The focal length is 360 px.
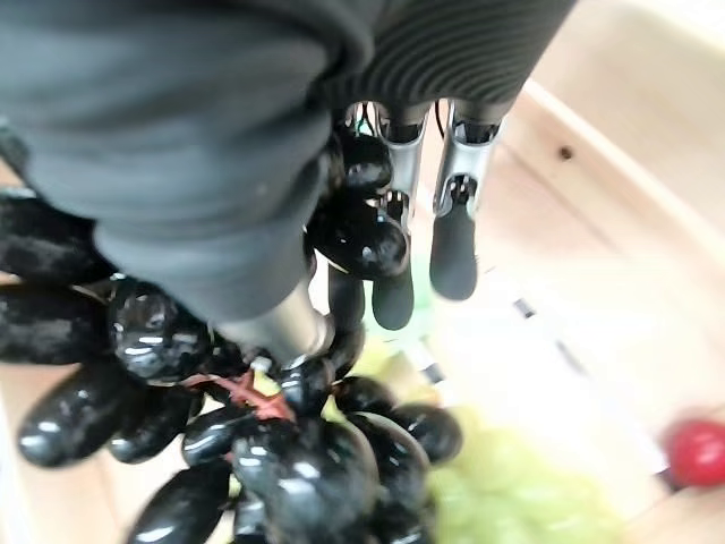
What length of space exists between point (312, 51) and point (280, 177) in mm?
22

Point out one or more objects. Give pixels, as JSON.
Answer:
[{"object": "black grapes", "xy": [283, 453]}]

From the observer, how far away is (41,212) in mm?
99

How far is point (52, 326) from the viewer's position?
10.0cm

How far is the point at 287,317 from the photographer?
0.103 metres

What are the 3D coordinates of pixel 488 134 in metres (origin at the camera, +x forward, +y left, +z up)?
(0.134, -0.053, 0.058)

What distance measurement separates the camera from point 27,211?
0.099m

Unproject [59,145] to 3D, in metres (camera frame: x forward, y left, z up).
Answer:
(0.061, 0.048, 0.024)

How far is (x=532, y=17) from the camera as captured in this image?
9.8 centimetres

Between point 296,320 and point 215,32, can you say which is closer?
point 215,32

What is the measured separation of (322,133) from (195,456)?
0.120 metres

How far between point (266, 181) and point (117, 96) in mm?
26

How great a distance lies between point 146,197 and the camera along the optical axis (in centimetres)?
6.6

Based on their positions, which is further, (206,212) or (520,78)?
(520,78)

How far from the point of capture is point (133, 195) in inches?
2.58

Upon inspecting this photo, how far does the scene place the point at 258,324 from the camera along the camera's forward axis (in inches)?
3.93

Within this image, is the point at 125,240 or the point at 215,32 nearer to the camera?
the point at 215,32
